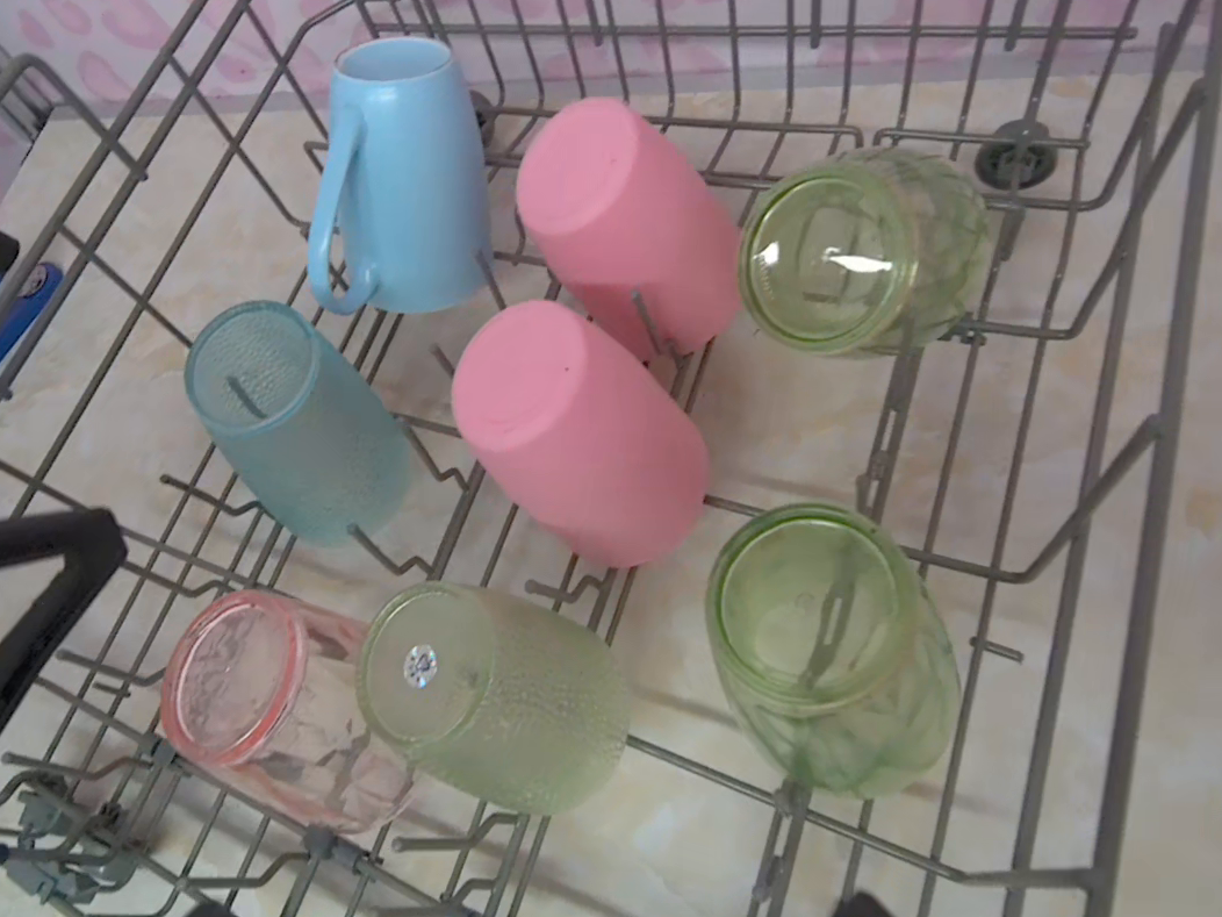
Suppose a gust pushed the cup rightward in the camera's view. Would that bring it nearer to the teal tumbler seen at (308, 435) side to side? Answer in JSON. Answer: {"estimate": "no"}
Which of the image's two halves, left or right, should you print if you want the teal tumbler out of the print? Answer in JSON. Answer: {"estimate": "right"}
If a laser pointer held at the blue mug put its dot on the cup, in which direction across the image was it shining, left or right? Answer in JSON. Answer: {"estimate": "right"}
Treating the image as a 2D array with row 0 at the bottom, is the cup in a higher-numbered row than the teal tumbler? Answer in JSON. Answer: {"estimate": "yes"}
